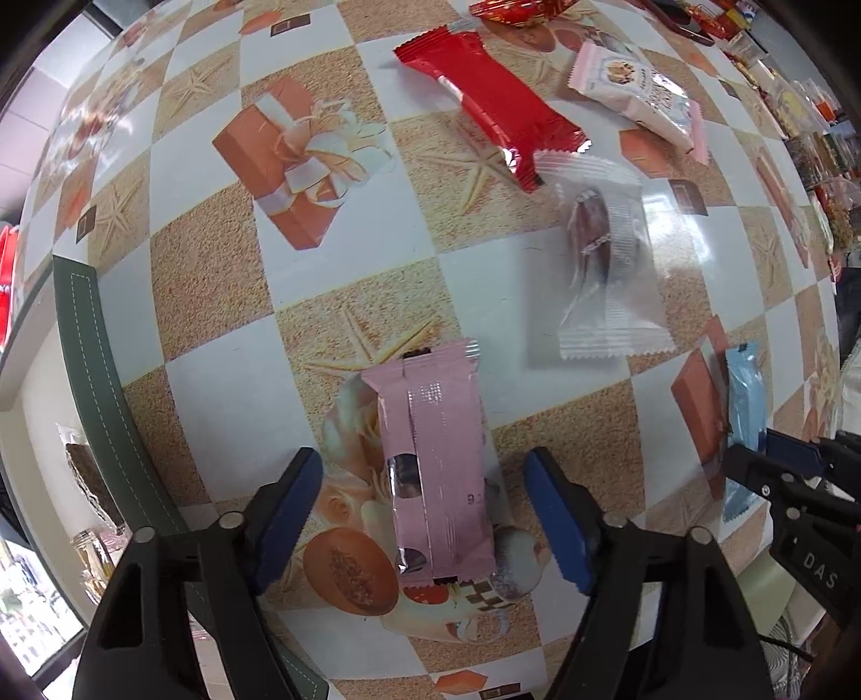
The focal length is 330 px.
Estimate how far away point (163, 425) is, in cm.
11.4
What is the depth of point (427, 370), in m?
0.109
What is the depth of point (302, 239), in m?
0.110
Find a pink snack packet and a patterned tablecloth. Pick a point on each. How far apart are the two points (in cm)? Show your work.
Pink snack packet: at (436, 463), depth ≈ 10.5 cm
Patterned tablecloth: at (226, 280), depth ≈ 11.1 cm
Gap across the image ≈ 10.4 cm
Depth gap = 11.1 − 10.5 = 0.6 cm
Total distance = √(gap across the image² + depth gap²) = √(10.4² + 0.6²) = 10.4 cm
